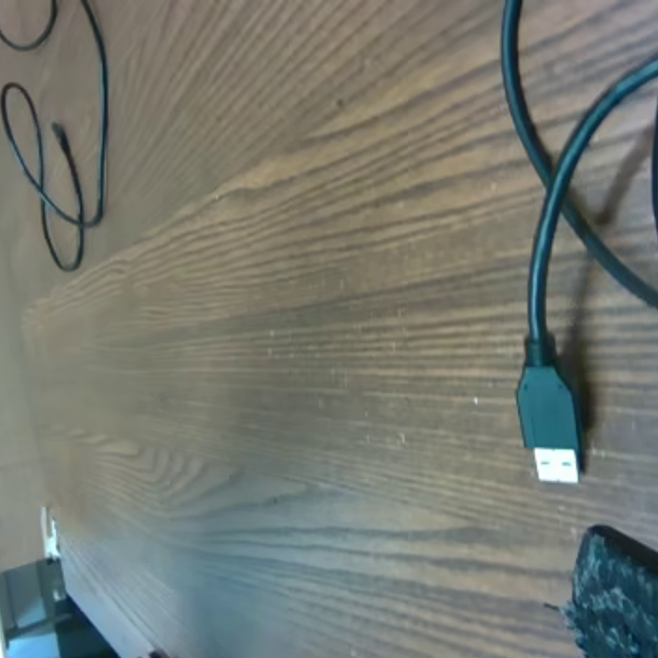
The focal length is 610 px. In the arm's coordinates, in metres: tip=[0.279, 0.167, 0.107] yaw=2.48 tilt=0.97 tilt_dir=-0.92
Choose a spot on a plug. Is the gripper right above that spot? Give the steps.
Plug: at (548, 420)
Spot straight below the gripper: (647, 406)
Offset right in the picture ≈ -0.019 m
Offset up in the picture ≈ -0.007 m
Picture right, in the arm's axes = (cos(yaw), sin(yaw)) = (cos(2.48), sin(2.48)) = (-0.789, 0.614)
Picture up, in the arm's axes = (-sin(yaw), cos(yaw)) = (-0.614, -0.789)
Move = offset right × picture right + offset up × picture up = -0.019 × (-0.789, 0.614) + (-0.007) × (-0.614, -0.789) = (0.019, -0.006) m
Goal = tip + move = (0.279, 0.167) + (0.019, -0.006) = (0.298, 0.161) m
Distance to move = √(0.019² + (-0.006)²) = 0.01992 m
Lined up (within 0.02 m)? 0.01992 < 0.02, so yes
